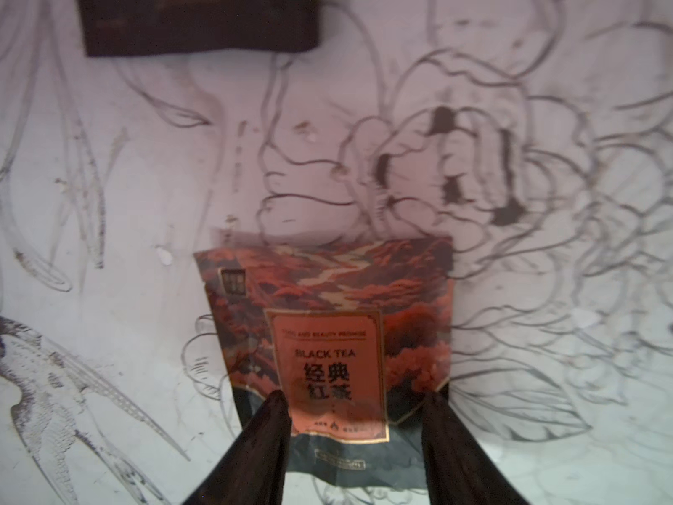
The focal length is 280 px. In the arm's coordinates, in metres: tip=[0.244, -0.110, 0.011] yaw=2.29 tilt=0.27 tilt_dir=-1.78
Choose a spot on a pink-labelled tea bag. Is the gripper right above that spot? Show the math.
Pink-labelled tea bag: at (329, 332)
Spot straight below the gripper: (356, 407)
Gap right in the image ~ -0.007 m
Gap up in the image ~ 0.029 m
Image right, in the arm's axes = (cos(yaw), sin(yaw)) = (cos(2.29), sin(2.29)) = (-0.659, 0.752)
Image up, in the arm's axes = (-sin(yaw), cos(yaw)) = (-0.752, -0.659)
Move = gap right * image right + gap up * image up = -0.007 * (-0.659, 0.752) + 0.029 * (-0.752, -0.659) = (-0.017, -0.024) m
New position = tip + move = (0.244, -0.110) + (-0.017, -0.024) = (0.227, -0.134) m
Distance to move = sqrt((-0.017)**2 + (-0.024)**2) = 0.029 m
Lined up (within 0.02 m)? 0.029 >= 0.02, so no
